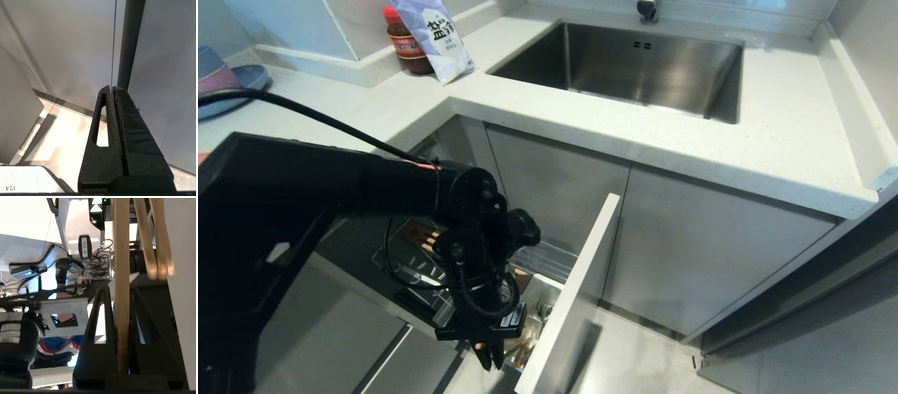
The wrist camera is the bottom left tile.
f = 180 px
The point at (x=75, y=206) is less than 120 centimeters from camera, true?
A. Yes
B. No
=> A.
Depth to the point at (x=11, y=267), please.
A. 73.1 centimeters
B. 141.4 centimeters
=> B.
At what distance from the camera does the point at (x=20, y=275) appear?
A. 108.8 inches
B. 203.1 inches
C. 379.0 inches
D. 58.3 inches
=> D.
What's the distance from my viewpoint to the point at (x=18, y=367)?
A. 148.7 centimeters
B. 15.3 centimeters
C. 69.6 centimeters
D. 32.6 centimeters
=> D.
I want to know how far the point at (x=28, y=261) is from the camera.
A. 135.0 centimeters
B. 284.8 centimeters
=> A.
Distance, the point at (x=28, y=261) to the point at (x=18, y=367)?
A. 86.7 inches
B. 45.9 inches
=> B.
